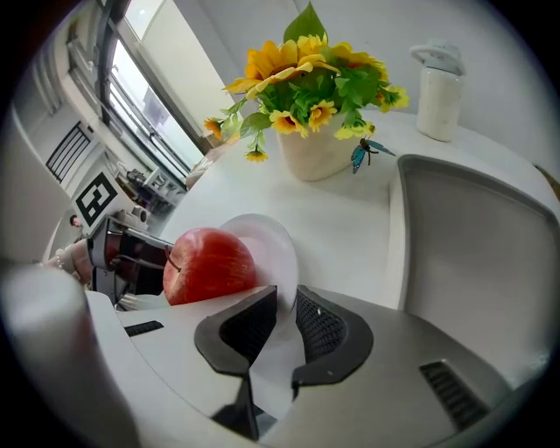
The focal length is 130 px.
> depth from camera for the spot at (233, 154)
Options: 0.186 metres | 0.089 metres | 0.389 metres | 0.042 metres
0.389 metres
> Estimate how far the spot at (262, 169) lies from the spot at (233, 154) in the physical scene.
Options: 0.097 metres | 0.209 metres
0.209 metres
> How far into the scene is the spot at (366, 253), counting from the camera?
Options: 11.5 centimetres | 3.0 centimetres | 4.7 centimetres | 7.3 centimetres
11.5 centimetres
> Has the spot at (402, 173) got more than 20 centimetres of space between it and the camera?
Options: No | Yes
No
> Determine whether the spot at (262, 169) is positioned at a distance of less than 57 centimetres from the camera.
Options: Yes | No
Yes
